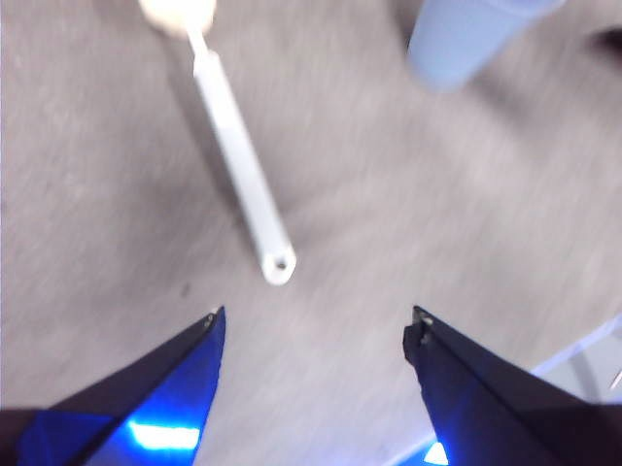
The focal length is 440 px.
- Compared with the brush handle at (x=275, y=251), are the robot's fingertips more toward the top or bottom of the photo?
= bottom
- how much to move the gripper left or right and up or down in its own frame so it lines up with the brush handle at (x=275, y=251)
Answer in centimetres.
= 3.0 left; 4.4 down
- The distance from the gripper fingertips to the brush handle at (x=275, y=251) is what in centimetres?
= 17.6
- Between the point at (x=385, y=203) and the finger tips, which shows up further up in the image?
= the point at (x=385, y=203)
